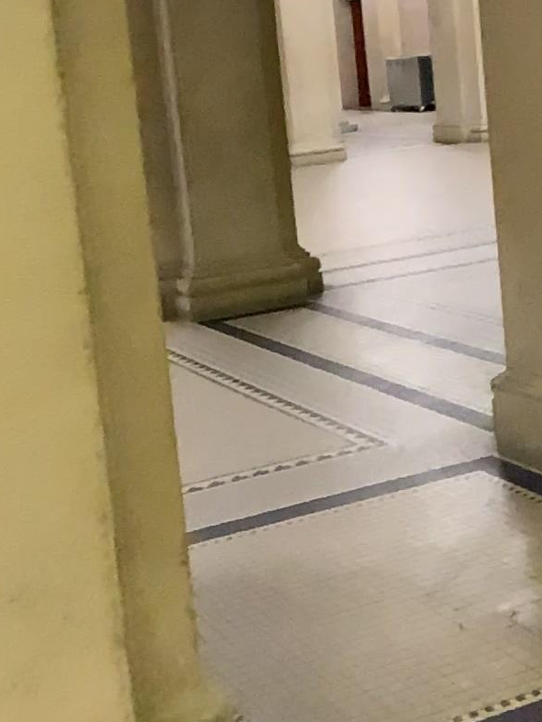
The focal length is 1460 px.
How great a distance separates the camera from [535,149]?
171 inches

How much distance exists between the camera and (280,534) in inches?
168

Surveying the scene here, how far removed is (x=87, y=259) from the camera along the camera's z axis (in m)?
2.35

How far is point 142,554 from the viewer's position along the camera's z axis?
2.59 metres

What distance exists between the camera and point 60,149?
7.61ft

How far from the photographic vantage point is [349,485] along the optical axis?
4.63 m

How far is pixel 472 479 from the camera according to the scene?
15.2ft

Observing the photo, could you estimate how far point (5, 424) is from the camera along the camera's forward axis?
7.69ft

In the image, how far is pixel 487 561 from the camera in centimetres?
394
